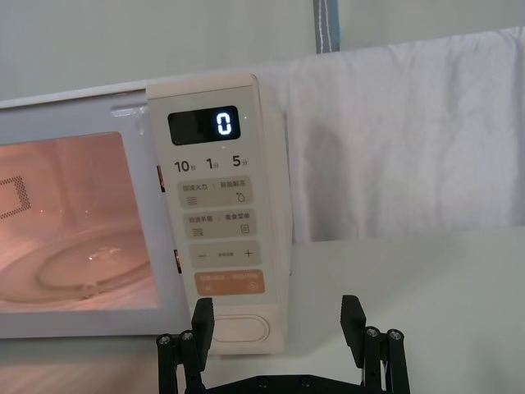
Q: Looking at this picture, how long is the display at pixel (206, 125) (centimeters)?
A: 5.2 centimeters.
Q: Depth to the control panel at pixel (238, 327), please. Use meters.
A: 0.284 meters.
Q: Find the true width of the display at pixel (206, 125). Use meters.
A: 0.023 meters.
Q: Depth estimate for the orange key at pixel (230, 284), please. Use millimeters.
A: 271 millimeters.
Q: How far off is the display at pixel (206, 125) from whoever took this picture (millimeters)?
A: 235 millimeters.
